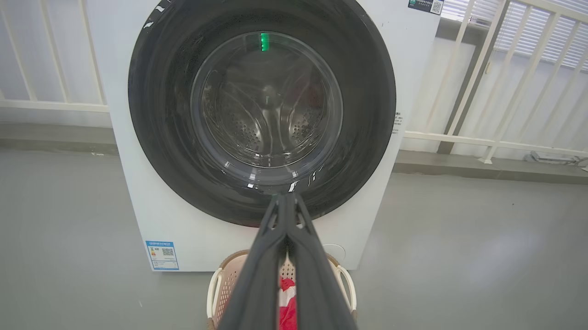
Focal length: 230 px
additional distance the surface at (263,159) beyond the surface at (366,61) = 0.135 m
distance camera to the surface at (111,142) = 1.056 m
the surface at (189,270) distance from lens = 0.577 m
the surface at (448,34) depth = 1.081 m
